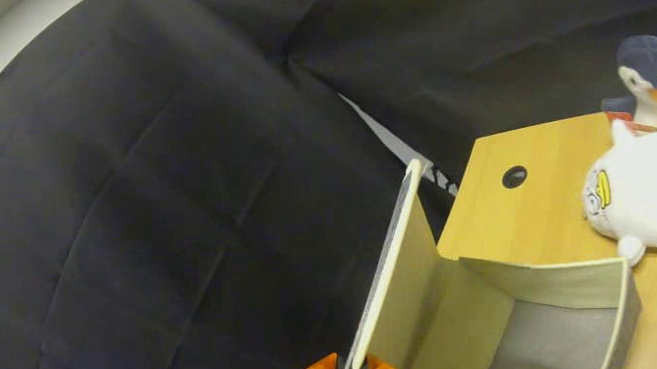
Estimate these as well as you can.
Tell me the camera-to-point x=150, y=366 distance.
~0.654 m

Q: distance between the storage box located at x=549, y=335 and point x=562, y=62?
~0.564 m

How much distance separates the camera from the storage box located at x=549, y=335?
~0.309 m

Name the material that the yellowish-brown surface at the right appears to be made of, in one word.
Wood

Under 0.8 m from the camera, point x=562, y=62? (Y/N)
Y

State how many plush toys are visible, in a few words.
Two plush toys

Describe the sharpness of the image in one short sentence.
The image is somewhat soft and lacks fine detail.

